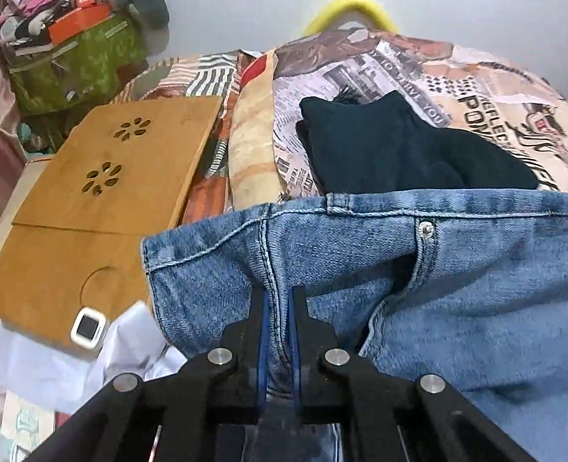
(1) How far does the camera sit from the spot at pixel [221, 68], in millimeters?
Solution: 696 mm.
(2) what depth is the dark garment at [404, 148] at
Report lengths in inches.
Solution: 14.7 in.
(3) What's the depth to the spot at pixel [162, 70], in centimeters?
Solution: 72.8 cm.
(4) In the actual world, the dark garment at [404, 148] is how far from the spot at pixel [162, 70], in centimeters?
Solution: 69.9 cm.
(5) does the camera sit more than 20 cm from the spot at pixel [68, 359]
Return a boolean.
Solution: True
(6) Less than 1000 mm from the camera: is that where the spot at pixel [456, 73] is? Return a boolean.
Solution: True
